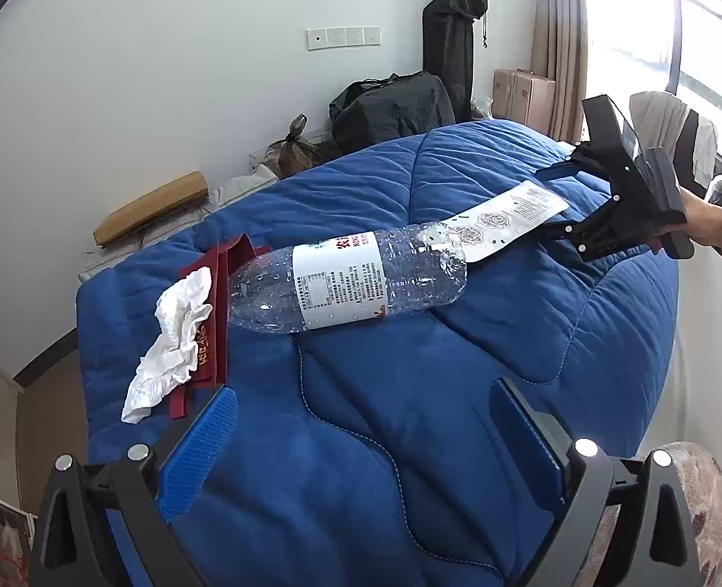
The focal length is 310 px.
The black bag at <388, 107> lies at roughly 0.97 m from the camera.
As far as I can tell, the spot at <455, 110> is 1.26 m from the camera.
A string stretched from the long white printed card at <506, 215> to the black bag at <388, 107> would measure 0.90 m.
The distance from the camera to the long white printed card at <506, 215> comes out to 0.29 m.
Of the two, the flat cardboard box at <151, 207> and the dark red wrapper at <218, 285>, the farther is the flat cardboard box.
Between the spot at <613, 234> and the crumpled white tissue at <172, 334>, the one lying at greater depth is the spot at <613, 234>.
Comparing the spot at <400, 269> with the blue quilt at <420, 417>, the object at greater depth is the spot at <400, 269>.
